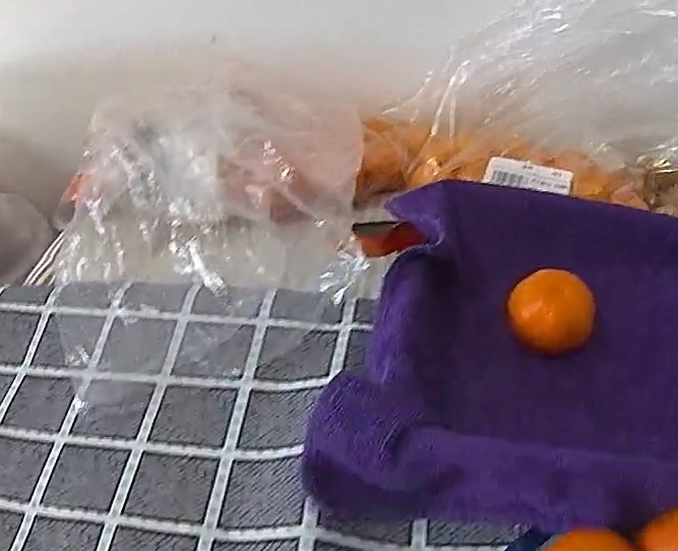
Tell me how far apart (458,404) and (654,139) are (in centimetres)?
28.2

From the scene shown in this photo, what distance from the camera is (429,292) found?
0.964ft

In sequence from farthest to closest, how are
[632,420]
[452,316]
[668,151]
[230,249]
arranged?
[668,151]
[230,249]
[452,316]
[632,420]

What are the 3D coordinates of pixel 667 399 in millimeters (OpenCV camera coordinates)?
(155, 54, 264)

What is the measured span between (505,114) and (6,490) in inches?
14.81

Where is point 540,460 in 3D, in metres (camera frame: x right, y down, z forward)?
(0.069, 0.063, 0.201)

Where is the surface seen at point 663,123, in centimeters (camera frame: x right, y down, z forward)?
(23.0, -12.4, 41.2)

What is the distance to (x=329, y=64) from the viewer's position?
47.7 cm

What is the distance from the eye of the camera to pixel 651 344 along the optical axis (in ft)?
0.97

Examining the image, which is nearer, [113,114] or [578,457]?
[578,457]

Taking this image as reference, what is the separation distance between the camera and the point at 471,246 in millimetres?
353

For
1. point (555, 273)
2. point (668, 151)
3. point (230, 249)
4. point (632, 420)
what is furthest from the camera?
point (668, 151)

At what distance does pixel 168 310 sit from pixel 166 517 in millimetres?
121

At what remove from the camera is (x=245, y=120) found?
37.9 centimetres

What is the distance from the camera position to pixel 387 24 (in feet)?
1.49

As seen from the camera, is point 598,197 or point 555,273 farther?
point 598,197

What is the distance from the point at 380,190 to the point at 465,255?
11.7 cm

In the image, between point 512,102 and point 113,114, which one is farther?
point 512,102

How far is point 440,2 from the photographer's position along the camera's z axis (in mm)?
440

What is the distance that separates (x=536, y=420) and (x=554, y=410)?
0.01 m

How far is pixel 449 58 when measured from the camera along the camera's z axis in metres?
0.42

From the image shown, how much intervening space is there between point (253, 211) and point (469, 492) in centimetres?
19.6

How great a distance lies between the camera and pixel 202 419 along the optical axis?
27.2 cm
